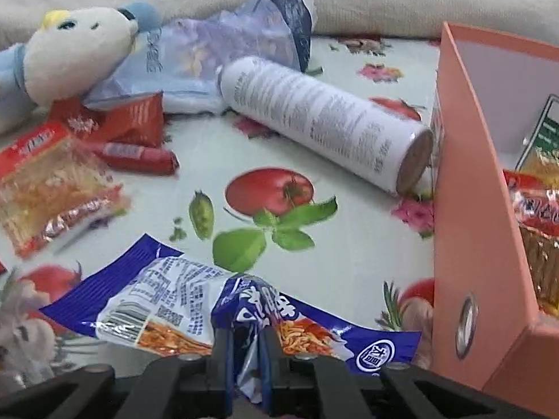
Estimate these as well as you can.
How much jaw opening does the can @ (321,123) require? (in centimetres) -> roughly 5.4 cm
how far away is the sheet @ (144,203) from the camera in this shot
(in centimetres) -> The sheet @ (144,203) sits about 32.5 cm away.
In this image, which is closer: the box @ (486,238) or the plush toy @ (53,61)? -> The box.
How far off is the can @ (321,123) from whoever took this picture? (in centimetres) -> Roughly 31.6 cm from the viewpoint.
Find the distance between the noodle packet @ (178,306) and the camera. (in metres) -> Approximately 0.172 m.
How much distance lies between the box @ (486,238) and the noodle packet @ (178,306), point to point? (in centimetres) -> Looks like 12.4 cm.
